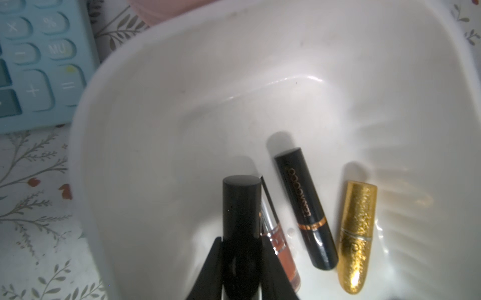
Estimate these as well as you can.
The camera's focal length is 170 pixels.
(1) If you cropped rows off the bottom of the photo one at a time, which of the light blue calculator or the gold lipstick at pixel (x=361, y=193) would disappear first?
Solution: the gold lipstick
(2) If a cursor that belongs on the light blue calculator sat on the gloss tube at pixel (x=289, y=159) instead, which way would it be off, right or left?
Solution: right
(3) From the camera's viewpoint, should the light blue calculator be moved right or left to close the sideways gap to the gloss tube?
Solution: right
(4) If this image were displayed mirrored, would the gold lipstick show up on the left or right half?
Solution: left
